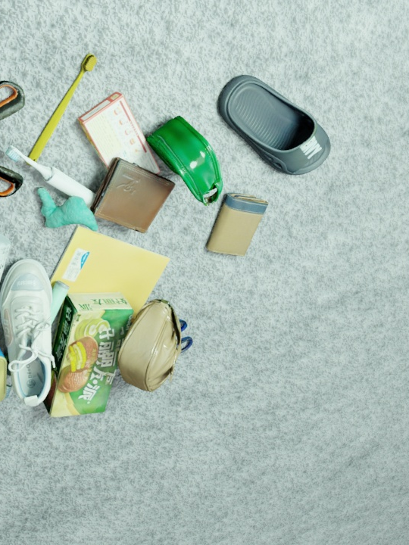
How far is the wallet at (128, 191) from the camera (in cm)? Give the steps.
Edge pixels: (101, 183), (160, 209)
Real size parallel to the image plane ≈ 10.4 cm
Apparent size = √((160 − 101)² + (209 − 183)²) = 64 px
Focal length ≈ 690 px
Distance = focal length × real size ÷ apparent size = 690 × 10.4 ÷ 64 = 112.1 cm
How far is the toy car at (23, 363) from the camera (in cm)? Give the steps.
Edge pixels: (8, 364), (53, 356)
Real size parallel to the image plane ≈ 8.1 cm
Apparent size = √((53 − 8)² + (364 − 356)²) = 46 px
Distance = focal length × real size ÷ apparent size = 690 × 8.1 ÷ 46 = 121.5 cm
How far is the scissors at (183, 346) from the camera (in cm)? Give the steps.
Edge pixels: (120, 375), (187, 321)
Real size parallel to the image plane ≈ 16.8 cm
Apparent size = √((187 − 120)² + (375 − 321)²) = 86 px
Distance = focal length × real size ÷ apparent size = 690 × 16.8 ÷ 86 = 134.8 cm
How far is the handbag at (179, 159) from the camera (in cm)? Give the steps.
Edge pixels: (161, 125), (221, 192)
Real size parallel to the image plane ≈ 14.4 cm
Apparent size = √((221 − 161)² + (192 − 125)²) = 90 px
Distance = focal length × real size ÷ apparent size = 690 × 14.4 ÷ 90 = 110.4 cm
